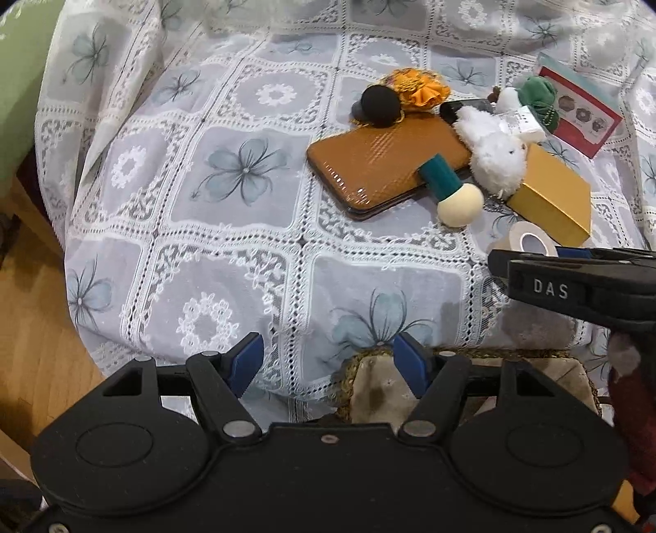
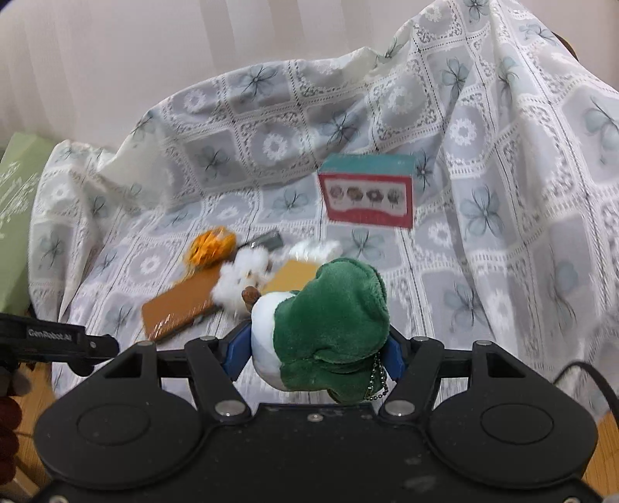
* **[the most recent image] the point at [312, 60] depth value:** 0.40 meters
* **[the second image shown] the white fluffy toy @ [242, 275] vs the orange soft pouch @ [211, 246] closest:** the white fluffy toy
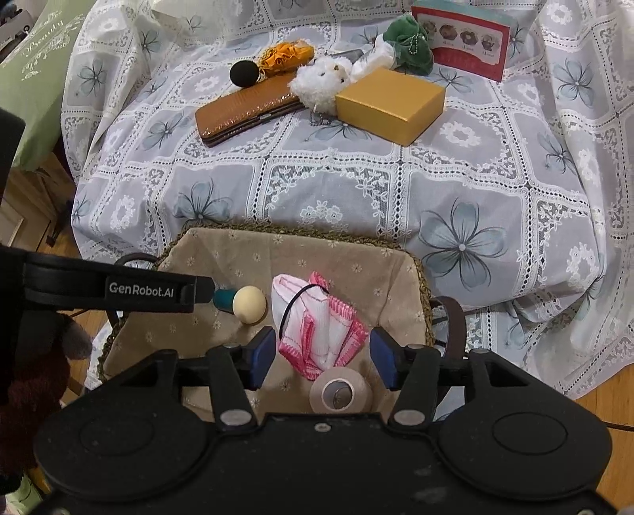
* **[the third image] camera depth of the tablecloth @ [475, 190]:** 0.22 meters
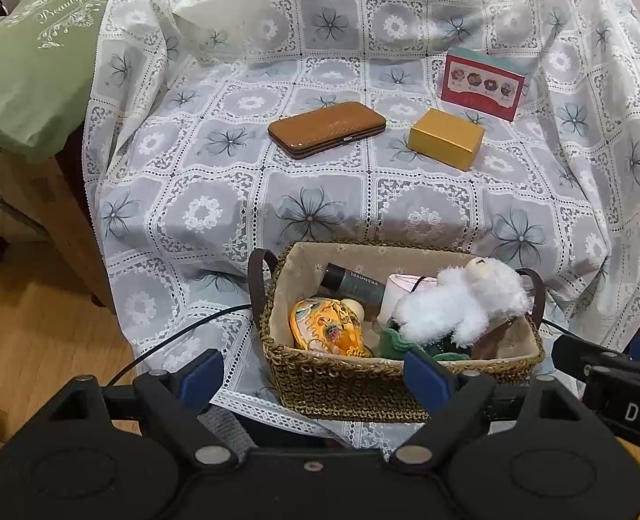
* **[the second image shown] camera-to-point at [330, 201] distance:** 0.44 meters
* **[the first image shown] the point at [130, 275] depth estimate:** 0.20 meters
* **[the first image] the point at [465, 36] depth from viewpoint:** 0.32 meters
